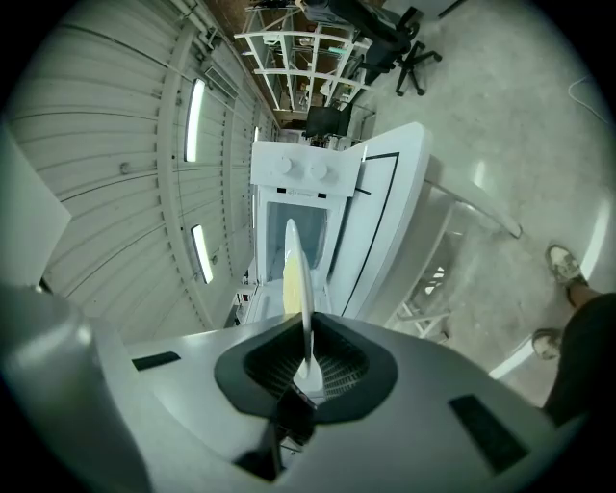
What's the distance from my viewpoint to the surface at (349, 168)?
That's 11.6 in.
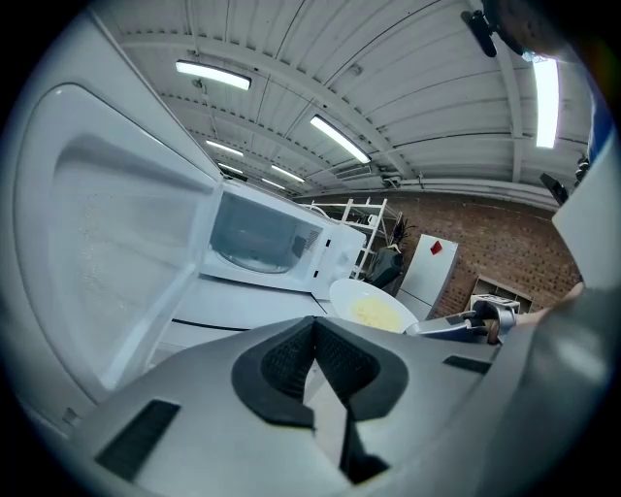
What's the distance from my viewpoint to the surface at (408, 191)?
That's 103.0 in.
